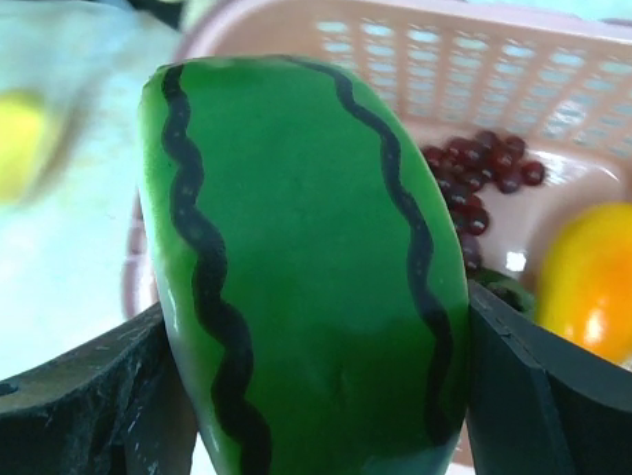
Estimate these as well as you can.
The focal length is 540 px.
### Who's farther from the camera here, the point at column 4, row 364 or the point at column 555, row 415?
The point at column 4, row 364

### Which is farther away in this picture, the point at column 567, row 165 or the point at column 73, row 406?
The point at column 567, row 165

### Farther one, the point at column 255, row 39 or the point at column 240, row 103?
The point at column 255, row 39

